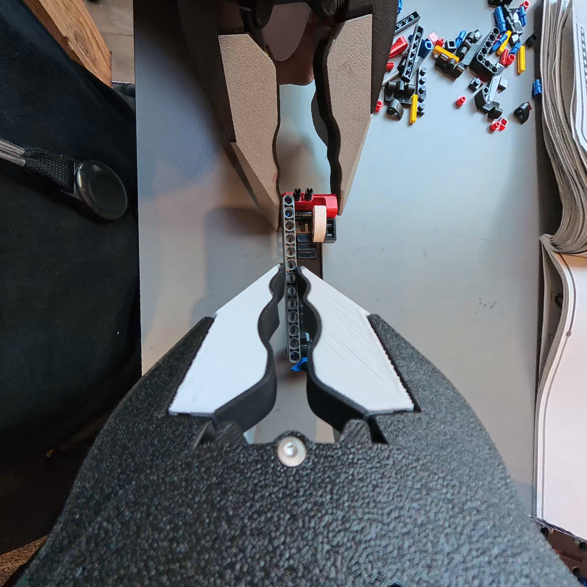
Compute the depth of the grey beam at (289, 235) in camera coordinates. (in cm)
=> Depth: 15.5 cm.
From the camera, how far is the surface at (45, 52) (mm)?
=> 133 mm.
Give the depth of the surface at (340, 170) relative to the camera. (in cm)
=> Maybe 15.6 cm.
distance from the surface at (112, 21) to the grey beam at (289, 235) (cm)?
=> Just about 124.0 cm.
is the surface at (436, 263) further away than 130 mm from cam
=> Yes.
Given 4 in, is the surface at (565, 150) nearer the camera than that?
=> No.
